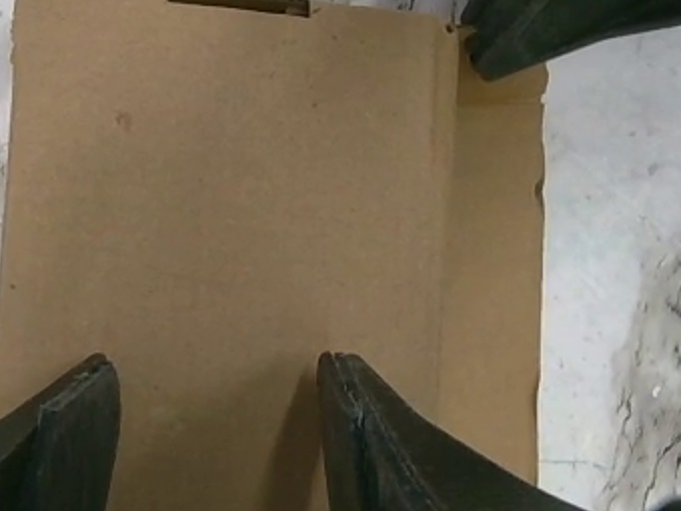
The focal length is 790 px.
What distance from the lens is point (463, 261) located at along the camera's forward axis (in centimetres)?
22.2

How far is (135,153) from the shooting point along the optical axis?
0.492 ft

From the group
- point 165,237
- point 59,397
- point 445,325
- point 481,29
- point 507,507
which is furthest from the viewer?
point 445,325

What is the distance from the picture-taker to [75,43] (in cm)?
14.9

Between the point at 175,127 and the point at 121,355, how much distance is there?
0.150ft

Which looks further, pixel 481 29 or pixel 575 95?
pixel 575 95

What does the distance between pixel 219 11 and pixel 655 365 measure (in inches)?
6.52

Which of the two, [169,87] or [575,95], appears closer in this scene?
[169,87]

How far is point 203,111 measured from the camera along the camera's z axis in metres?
0.155

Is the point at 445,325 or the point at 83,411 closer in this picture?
the point at 83,411

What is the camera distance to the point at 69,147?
5.78 inches

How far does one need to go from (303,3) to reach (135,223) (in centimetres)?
5.8

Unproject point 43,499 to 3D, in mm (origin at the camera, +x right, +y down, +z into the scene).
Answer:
(-35, 29, 89)

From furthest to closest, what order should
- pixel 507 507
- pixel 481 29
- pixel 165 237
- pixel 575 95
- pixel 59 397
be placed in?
pixel 575 95 > pixel 481 29 > pixel 165 237 > pixel 59 397 > pixel 507 507

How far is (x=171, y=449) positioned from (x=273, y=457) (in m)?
0.020

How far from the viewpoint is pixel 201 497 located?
0.482ft

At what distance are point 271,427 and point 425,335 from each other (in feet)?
0.120

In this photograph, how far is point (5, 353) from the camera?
14.0cm

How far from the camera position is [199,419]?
0.148 m

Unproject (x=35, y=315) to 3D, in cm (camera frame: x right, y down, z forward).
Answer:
(-5.7, 1.1, 14.2)

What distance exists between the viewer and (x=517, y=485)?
0.086m

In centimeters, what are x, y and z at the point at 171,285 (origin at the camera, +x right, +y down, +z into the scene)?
(-3.3, 0.6, 15.0)

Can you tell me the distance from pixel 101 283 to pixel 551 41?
0.114 meters
